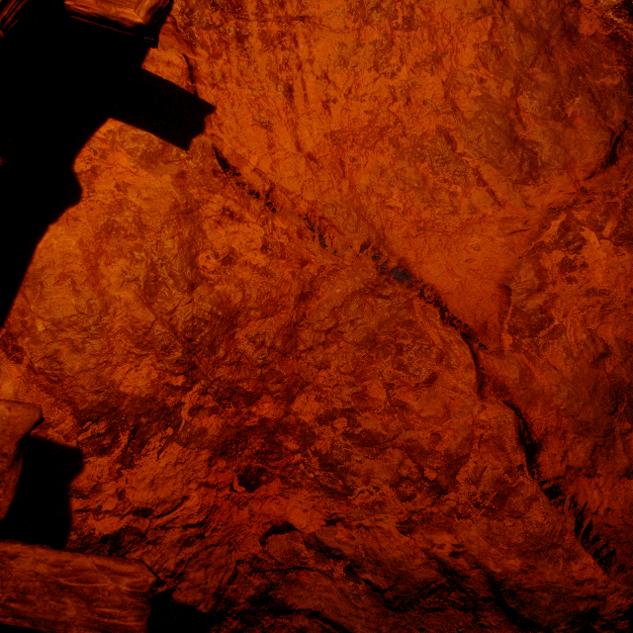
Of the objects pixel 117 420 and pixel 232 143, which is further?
pixel 232 143

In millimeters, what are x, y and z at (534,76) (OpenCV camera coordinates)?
(1054, -1159, 1529)

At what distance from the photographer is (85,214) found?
1034mm

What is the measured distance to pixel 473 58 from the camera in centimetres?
154

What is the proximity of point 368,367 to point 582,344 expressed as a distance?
803mm

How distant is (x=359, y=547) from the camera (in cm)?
115

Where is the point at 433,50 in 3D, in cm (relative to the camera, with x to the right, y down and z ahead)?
(57, -129, 154)

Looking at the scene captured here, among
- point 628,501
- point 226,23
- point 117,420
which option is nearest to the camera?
point 117,420

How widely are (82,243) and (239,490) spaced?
0.99 meters

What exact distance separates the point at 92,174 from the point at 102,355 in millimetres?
615

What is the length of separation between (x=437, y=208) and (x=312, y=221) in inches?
23.1

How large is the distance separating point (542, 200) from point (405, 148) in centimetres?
65

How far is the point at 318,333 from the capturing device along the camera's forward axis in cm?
125

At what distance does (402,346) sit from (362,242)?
0.48m

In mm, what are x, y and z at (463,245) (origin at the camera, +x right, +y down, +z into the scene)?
(643, -310, 1386)

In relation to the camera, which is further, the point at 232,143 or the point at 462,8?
the point at 462,8

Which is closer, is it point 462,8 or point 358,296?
point 358,296

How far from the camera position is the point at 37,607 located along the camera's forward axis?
0.67 m

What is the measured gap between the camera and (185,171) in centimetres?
119

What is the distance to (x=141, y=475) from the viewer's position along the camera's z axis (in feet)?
3.26

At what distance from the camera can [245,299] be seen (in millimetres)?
1205

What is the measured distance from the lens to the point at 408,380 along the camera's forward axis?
1.20 metres

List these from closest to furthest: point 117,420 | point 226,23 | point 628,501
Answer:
point 117,420 → point 628,501 → point 226,23
